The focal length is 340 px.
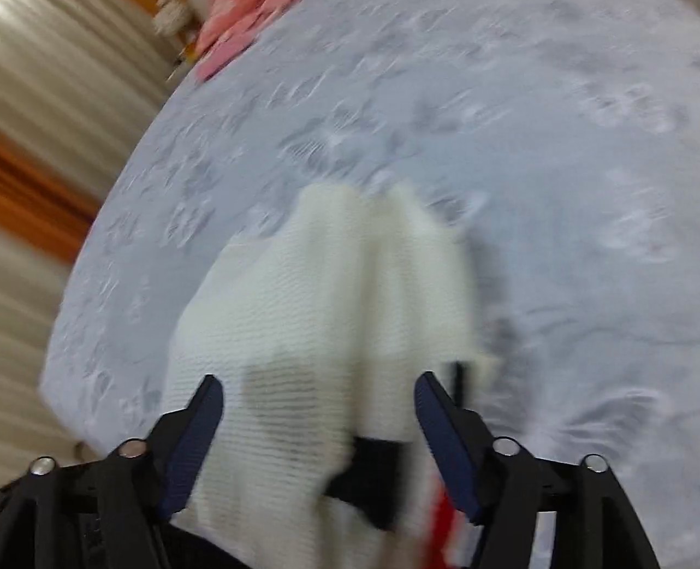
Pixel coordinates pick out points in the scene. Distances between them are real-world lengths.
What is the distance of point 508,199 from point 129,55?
2.402m

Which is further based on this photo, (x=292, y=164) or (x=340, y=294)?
(x=292, y=164)

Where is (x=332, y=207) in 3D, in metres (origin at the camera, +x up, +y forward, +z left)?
(0.051, 0.221, 0.011)

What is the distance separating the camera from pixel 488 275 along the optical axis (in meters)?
0.225

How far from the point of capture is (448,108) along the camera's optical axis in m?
0.317

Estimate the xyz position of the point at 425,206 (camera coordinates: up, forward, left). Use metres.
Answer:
(0.066, 0.277, -0.064)

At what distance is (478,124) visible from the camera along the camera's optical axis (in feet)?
0.944

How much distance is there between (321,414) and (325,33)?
2.548 ft

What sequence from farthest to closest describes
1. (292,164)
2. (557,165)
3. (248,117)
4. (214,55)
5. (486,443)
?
(214,55)
(248,117)
(292,164)
(557,165)
(486,443)

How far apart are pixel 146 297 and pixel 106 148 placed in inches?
62.98

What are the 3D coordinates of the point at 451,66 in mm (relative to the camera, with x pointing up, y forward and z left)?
(274, 349, -134)

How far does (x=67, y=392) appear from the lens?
0.497m

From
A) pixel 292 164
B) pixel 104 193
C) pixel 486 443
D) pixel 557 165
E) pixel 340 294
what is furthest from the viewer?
pixel 104 193

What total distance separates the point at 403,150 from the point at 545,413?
26.5 cm

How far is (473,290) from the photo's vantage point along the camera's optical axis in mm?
226

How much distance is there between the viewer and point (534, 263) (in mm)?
211

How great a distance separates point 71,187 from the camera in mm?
1220

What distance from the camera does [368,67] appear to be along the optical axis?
17.21 inches

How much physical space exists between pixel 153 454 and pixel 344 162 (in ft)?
1.106

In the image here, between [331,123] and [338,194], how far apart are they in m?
0.230

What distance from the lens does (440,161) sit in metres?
0.290

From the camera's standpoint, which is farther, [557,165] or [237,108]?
[237,108]

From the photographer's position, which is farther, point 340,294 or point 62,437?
point 62,437
